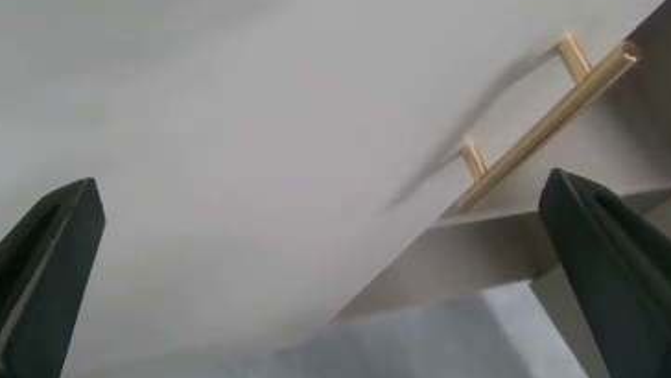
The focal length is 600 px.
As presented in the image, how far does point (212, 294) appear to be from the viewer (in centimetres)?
44.9

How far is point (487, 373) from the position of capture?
963mm

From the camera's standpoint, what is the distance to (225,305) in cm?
49.1

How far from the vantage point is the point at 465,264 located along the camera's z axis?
88.6 centimetres

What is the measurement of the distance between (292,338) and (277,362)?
0.183 m

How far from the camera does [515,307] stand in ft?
3.413

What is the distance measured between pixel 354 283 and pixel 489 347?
0.495 m

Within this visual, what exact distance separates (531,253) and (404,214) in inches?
20.95

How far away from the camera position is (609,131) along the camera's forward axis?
70.5 centimetres

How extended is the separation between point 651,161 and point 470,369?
1.402ft

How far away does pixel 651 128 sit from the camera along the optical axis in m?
0.730

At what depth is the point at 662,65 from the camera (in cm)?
72.5

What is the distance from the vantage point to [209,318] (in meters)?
0.507

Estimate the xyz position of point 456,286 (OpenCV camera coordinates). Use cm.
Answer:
(16.8, 13.9, 86.5)

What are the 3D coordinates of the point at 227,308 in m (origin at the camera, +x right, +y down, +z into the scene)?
(-0.092, 0.101, 0.498)

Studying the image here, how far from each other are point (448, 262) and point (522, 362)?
255mm

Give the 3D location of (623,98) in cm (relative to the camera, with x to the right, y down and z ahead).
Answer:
(33.5, -10.5, 74.3)
